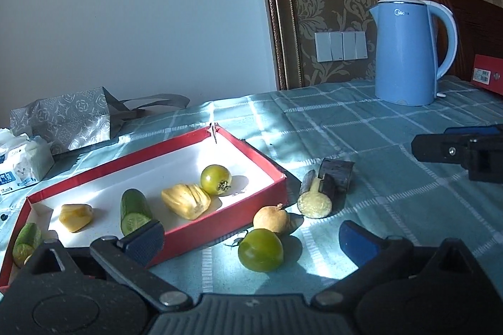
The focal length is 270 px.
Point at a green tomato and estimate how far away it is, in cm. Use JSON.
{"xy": [215, 179], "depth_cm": 28.2}
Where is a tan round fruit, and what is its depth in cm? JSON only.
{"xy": [271, 218], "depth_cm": 22.2}
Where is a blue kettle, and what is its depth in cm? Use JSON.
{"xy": [408, 50], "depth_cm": 45.3}
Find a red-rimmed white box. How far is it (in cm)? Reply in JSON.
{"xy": [224, 216], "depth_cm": 22.8}
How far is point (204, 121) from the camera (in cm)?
54.2
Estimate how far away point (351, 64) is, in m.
0.753
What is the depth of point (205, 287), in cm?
19.0
